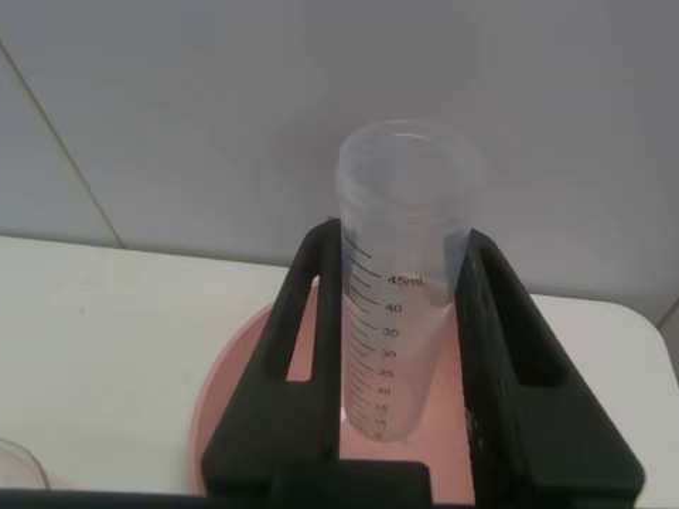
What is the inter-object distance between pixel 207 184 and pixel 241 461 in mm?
247

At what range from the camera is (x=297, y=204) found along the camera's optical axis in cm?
29.0

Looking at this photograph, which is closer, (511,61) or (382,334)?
(382,334)

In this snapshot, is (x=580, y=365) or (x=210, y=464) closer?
(x=210, y=464)

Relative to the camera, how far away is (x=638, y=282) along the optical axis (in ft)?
0.940

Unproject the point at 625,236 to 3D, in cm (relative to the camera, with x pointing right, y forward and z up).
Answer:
(16.8, 26.1, 1.0)

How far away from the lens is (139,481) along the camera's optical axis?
241 millimetres

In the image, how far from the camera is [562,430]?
0.227ft

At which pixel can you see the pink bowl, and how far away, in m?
(224, 382), 0.206 m

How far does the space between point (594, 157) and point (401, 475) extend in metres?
0.220

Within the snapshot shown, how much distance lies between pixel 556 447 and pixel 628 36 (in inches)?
7.40

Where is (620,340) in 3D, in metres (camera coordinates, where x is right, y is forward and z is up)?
(0.178, 0.281, -0.054)

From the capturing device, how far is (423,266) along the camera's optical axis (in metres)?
0.109

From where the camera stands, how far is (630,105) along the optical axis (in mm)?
204

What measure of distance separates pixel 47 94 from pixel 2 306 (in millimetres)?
159

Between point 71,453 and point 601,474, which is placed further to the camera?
point 71,453

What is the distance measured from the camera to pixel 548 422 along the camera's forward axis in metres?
0.071

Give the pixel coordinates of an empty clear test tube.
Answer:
(398, 184)

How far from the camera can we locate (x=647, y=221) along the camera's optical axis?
250 millimetres
